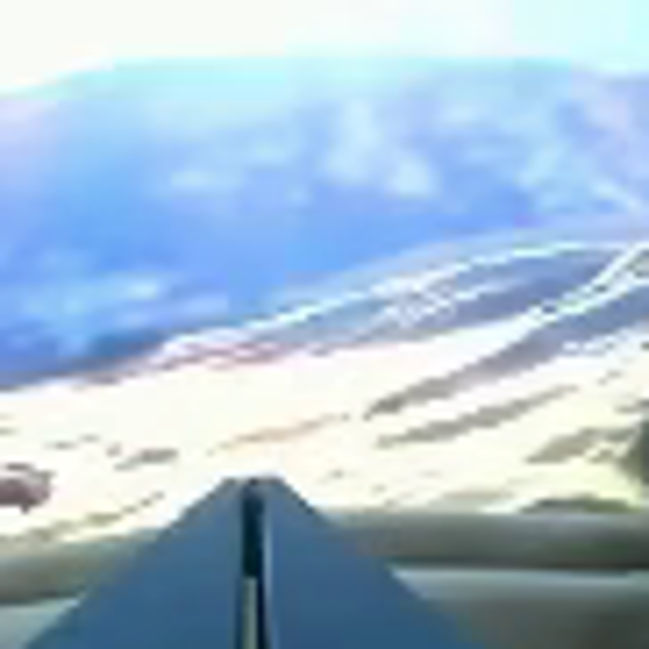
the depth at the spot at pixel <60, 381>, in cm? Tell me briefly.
In camera coordinates, the spot at pixel <60, 381> has a depth of 52.8 centimetres.
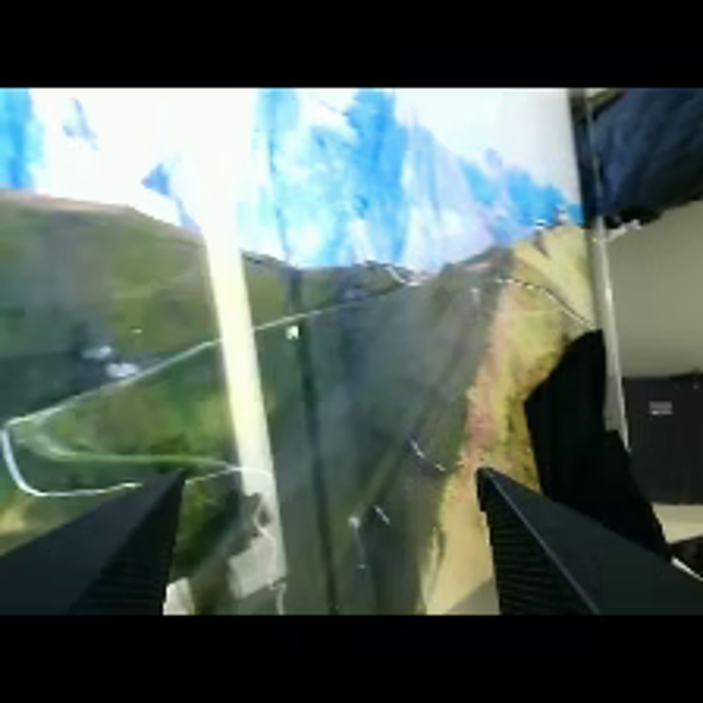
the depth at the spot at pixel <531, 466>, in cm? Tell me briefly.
In camera coordinates, the spot at pixel <531, 466> has a depth of 90.0 centimetres.
